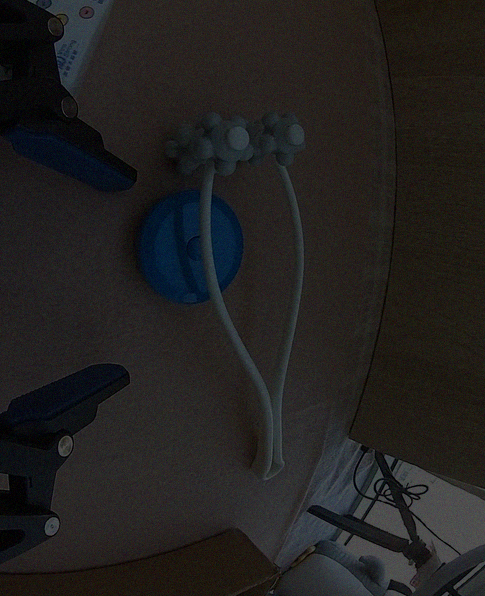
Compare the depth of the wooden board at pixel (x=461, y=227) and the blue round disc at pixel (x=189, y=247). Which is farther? The wooden board
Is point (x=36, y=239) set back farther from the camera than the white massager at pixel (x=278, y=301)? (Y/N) N
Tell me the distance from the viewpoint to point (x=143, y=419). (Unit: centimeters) 14.4 centimetres
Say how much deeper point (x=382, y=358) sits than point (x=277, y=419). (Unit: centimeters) 8.2 centimetres
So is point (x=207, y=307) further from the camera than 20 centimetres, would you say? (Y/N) N
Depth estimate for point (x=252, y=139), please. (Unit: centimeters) 10.5 centimetres
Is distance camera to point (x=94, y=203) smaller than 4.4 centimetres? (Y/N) N
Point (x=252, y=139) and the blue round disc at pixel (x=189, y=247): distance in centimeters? 5.1 centimetres
